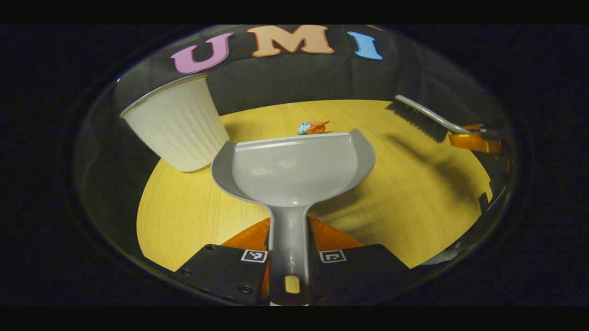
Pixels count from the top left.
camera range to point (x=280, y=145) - 21cm
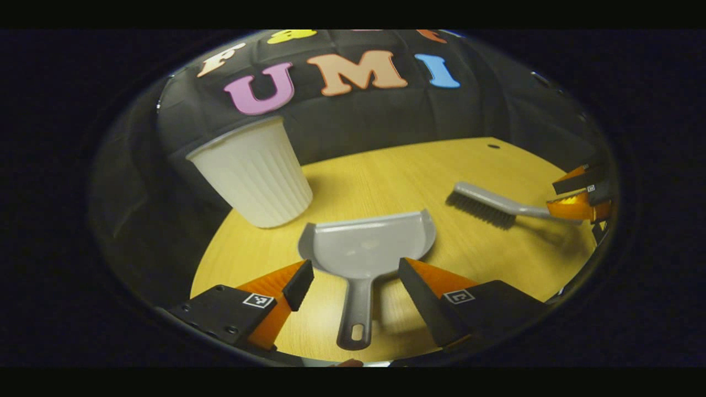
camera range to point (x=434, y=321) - 6cm
